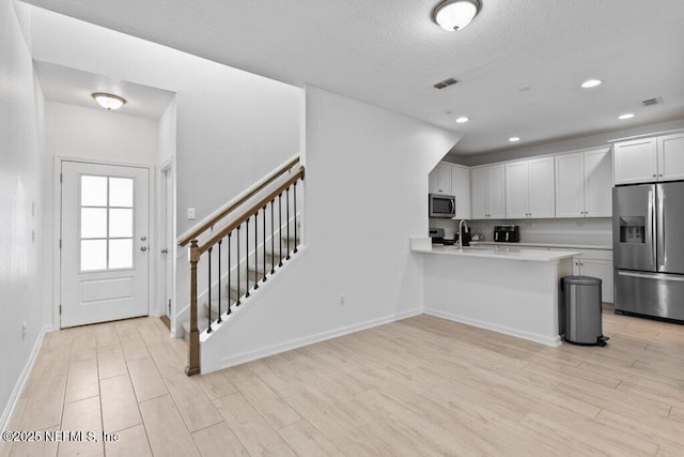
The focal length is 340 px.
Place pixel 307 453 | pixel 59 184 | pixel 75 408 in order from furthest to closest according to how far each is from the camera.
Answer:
pixel 59 184, pixel 75 408, pixel 307 453

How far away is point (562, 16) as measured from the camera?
2.35m

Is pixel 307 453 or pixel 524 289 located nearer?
pixel 307 453

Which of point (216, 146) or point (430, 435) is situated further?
point (216, 146)

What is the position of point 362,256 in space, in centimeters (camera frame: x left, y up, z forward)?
(-25, -33, 403)

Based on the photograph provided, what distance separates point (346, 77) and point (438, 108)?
4.71 feet

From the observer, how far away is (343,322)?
3820 mm

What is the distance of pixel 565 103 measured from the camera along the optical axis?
4023mm

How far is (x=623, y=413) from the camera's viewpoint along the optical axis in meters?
2.17

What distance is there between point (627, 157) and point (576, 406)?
393cm

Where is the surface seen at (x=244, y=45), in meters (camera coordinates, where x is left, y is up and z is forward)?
(0.81, 1.51, 2.77)

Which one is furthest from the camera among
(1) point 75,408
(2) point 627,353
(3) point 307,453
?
(2) point 627,353

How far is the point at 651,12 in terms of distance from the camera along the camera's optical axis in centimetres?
230

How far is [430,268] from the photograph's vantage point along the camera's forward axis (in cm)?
466

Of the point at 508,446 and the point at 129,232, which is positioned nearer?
the point at 508,446

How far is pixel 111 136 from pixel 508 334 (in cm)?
541

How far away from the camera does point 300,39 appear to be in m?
2.68

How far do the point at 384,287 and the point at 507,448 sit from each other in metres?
2.47

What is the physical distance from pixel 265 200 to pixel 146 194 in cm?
234

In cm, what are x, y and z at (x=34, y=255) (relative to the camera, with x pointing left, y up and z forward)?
(302, -26, 330)

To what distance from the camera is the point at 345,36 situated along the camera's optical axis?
2637 mm

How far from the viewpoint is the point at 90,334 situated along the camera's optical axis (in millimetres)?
3820

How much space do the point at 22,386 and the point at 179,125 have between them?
2.72 meters
